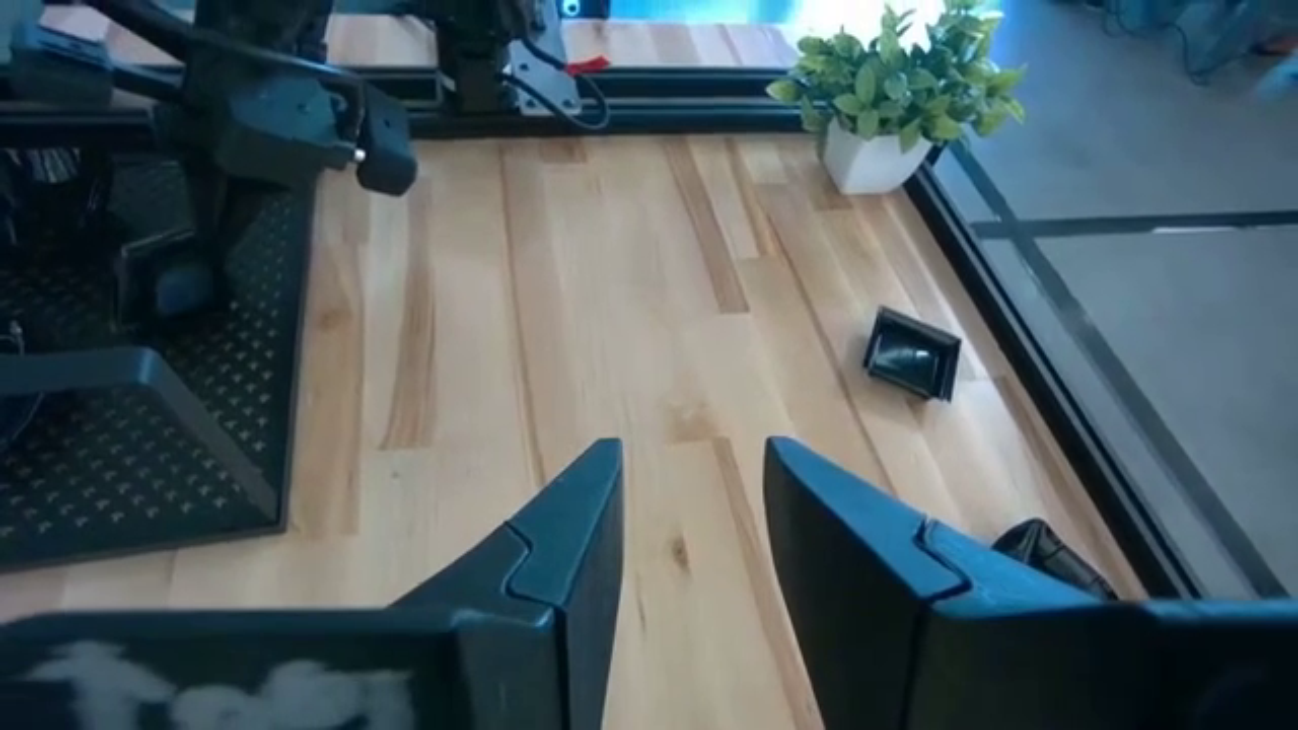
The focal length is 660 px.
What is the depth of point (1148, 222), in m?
2.023
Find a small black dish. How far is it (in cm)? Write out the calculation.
Location: (913, 351)
Edge pixels: (871, 338), (954, 372)
Size in the image = √((954 - 871)² + (372 - 338)²) = 90 px
True size ≈ 5.9 cm
Distance from the camera = focal length × true size / size in the image = 660 × 5.9 / 90 = 43.3 cm
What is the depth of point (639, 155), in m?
0.562
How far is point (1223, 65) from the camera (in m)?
2.696
